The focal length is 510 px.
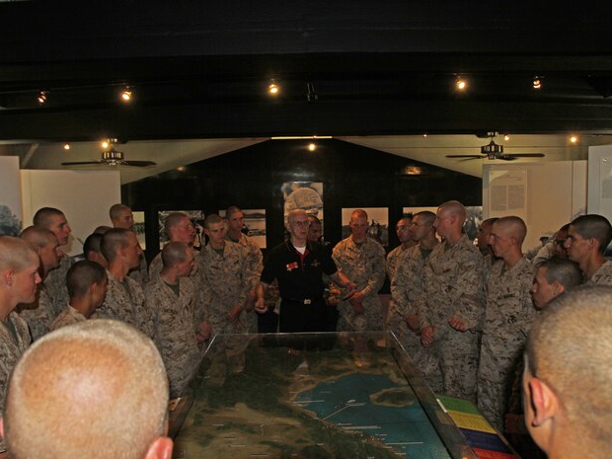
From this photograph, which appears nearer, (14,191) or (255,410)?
(255,410)

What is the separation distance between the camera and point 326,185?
9177mm

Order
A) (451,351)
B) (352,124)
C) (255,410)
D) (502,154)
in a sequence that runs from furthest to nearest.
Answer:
(502,154) → (352,124) → (451,351) → (255,410)

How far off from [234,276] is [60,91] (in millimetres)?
2856

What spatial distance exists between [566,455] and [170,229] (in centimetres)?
440

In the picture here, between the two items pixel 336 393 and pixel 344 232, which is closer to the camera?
pixel 336 393

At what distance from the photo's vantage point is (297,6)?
298cm

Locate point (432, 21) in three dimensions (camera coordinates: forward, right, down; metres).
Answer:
(2.99, 0.74, -1.21)

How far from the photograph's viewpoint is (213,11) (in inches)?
118

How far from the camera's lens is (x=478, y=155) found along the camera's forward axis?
8.77m

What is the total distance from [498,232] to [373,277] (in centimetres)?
250

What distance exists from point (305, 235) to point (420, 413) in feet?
9.12

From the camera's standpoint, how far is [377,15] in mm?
2995

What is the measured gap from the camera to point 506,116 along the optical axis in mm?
5600

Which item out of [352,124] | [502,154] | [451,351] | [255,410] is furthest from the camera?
[502,154]

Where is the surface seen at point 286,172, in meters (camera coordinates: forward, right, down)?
(9.13, -0.34, -1.02)

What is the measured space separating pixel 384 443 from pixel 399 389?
25.7 inches

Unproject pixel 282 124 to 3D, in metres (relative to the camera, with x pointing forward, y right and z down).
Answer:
(5.49, -0.25, -1.12)

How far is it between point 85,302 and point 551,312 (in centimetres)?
254

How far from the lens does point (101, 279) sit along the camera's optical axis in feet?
9.77

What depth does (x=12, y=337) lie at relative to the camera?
2.30 meters

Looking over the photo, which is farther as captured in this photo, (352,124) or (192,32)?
(352,124)

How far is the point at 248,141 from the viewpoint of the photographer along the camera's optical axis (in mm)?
9090
